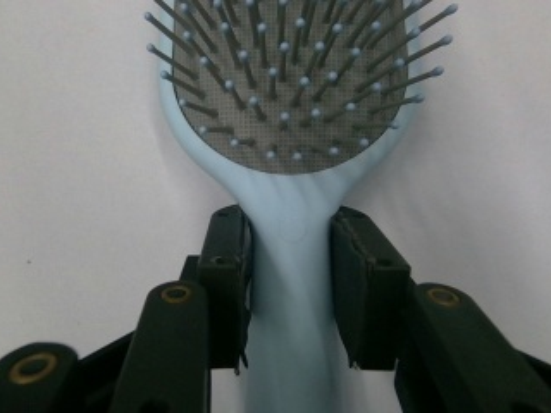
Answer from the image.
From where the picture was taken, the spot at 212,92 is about 3.2 inches away.
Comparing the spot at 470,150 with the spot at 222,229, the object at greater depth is the spot at 470,150.
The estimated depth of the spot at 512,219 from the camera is 4.4 inches.
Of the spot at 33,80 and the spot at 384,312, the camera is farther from the spot at 33,80.
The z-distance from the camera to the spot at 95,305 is 4.2 inches.
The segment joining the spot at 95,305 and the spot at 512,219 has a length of 4.9 inches.
